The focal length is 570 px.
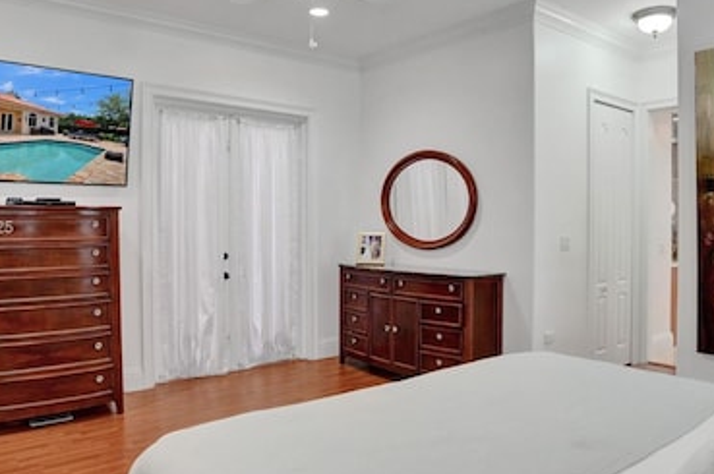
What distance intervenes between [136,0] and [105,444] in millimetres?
2984

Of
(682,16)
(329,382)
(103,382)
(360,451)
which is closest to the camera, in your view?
(360,451)

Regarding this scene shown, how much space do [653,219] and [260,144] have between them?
12.0 ft

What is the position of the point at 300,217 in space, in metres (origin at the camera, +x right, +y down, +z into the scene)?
(-0.51, -0.18, 5.39)

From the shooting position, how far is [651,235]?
16.8 feet

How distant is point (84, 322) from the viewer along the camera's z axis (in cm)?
385

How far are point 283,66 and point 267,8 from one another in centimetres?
93

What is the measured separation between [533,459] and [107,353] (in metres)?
3.22

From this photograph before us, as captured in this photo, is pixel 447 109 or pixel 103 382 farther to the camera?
pixel 447 109

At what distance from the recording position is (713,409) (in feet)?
6.28

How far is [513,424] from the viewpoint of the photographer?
5.79ft

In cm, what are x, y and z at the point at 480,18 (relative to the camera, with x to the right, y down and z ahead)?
(96, -168, 433)

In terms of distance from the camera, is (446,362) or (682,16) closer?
(682,16)

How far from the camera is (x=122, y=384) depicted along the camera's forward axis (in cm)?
405

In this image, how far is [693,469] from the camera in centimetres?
112

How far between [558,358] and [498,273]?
180cm

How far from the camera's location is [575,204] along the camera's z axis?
4.40m

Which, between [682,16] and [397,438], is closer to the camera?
[397,438]

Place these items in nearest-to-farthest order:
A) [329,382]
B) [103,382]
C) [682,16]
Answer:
[682,16] → [103,382] → [329,382]

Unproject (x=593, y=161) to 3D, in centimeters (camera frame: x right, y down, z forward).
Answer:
(191, -61, 451)

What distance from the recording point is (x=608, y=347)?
475 centimetres

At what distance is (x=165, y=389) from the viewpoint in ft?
14.8

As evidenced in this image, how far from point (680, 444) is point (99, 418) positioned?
3.48 m
